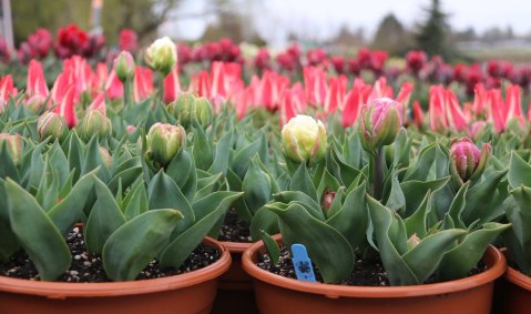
[request] narrower than 2 inches, the blue plastic plant tag? True or false?
[reply] True.
[request] What's the real length of the pot rim located at (377, 292), longest dimension? (Unit: inches)
[reply] About 10.8 inches.
[request] camera to the blue plastic plant tag distance pls
(Unit: inches)
[reply] About 45.7 inches.
